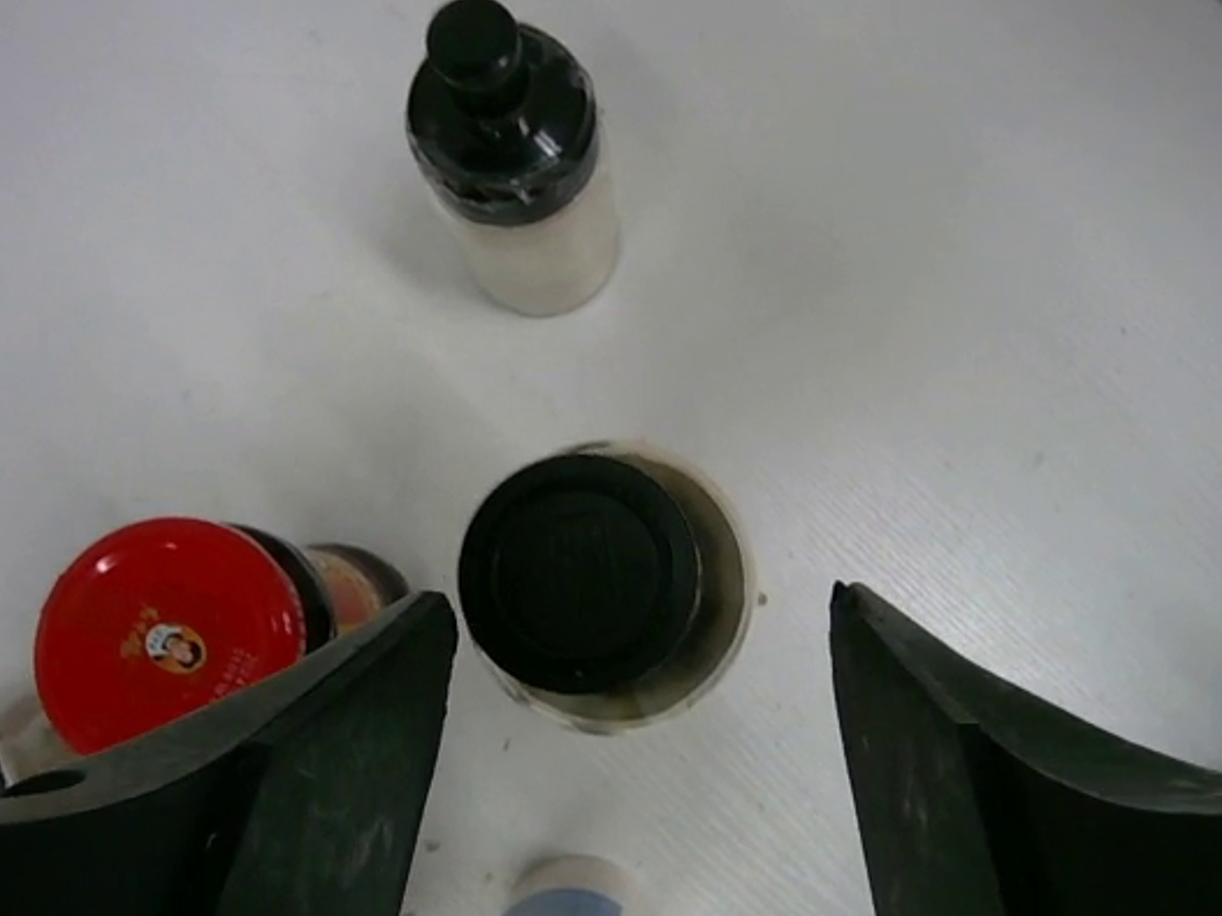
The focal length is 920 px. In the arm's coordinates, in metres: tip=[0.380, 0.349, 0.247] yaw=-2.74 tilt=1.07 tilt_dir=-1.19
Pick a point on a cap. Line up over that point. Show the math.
Cap: pixel (578, 580)
Spot straight below the gripper: (640, 607)
Offset right in the picture ~ -0.007 m
Offset up in the picture ~ 0.001 m
Picture right, in the arm's axes = (cos(yaw), sin(yaw)) = (cos(-2.74), sin(-2.74)) = (-0.920, -0.391)
Picture up, in the arm's axes = (-sin(yaw), cos(yaw)) = (0.391, -0.920)
Move = offset right * picture right + offset up * picture up = -0.007 * (-0.920, -0.391) + 0.001 * (0.391, -0.920) = (0.007, 0.002) m
Target = tip + move = (0.380, 0.349) + (0.007, 0.002) = (0.387, 0.351) m
Distance to move = sqrt(0.007**2 + 0.002**2) = 0.007 m
Lined up before moving (within 0.02 m)? 0.007 < 0.02, so yes
